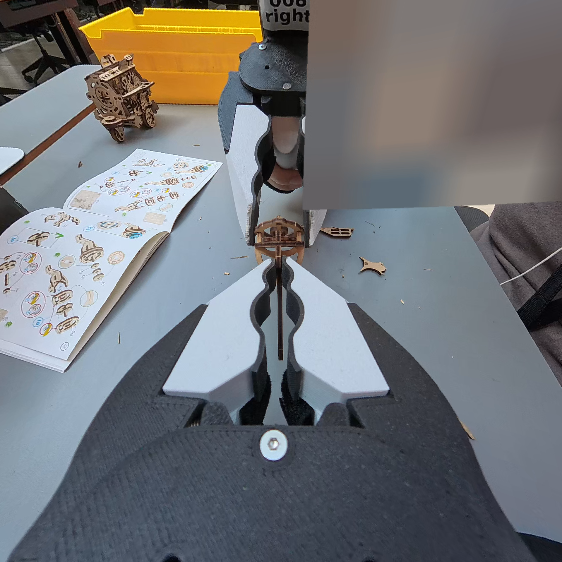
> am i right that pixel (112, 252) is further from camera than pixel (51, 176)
no
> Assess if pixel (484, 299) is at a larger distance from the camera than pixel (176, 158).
no
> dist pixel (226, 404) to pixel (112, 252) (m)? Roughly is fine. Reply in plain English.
0.22 m or so.
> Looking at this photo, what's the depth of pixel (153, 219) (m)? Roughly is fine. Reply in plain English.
Roughly 0.27 m from the viewpoint.
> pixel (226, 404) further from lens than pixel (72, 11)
no
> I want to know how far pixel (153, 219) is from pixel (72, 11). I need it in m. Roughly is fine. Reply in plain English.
3.95 m or so.
